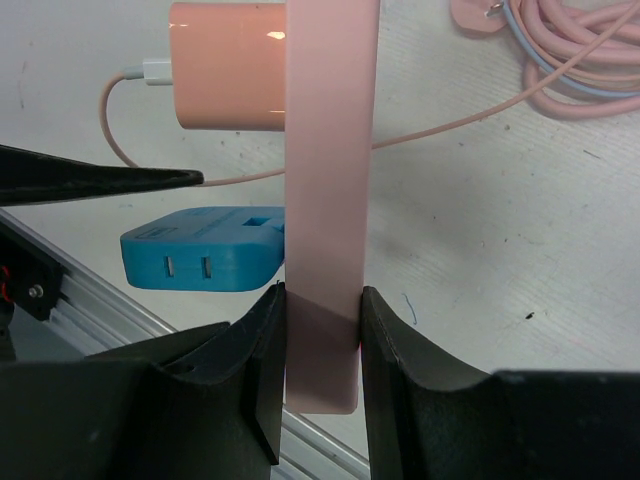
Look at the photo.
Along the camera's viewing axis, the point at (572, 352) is 24.7 cm out.
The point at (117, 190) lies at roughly 12.1 cm from the camera.
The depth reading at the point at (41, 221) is 38.8 cm.
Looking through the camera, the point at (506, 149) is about 23.4 cm away.
